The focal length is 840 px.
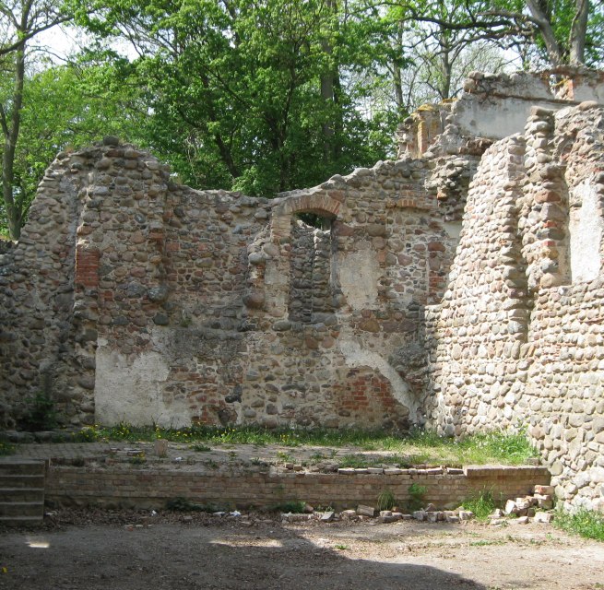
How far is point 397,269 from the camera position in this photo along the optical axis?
14.2m

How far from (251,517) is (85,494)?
5.83ft

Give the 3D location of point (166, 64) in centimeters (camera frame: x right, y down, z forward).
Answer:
(-345, -588, 2148)

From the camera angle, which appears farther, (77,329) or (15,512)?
(77,329)

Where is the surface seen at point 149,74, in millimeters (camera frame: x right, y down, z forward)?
(-3950, -5734, 21922)

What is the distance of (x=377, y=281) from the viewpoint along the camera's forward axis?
1409 centimetres

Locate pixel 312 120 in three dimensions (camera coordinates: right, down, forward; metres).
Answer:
(0.25, -4.29, 20.75)

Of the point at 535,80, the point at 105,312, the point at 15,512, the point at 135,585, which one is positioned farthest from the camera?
the point at 535,80

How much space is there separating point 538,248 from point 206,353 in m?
5.25

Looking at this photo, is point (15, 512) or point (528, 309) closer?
point (15, 512)

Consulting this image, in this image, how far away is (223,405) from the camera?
13062 mm

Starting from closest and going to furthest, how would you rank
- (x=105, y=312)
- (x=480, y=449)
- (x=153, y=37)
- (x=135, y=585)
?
(x=135, y=585) → (x=480, y=449) → (x=105, y=312) → (x=153, y=37)

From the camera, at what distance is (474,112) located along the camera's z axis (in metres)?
17.0

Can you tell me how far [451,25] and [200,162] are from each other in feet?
28.8

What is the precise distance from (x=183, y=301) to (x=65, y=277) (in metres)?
1.87

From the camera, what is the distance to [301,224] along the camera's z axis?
16.2 meters

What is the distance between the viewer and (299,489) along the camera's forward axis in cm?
934

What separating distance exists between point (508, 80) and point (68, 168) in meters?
9.52

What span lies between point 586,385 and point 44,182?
8.60m

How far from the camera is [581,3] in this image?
22.8 meters

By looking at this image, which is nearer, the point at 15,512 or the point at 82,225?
the point at 15,512

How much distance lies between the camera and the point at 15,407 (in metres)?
12.4

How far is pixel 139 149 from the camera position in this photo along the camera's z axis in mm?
13484
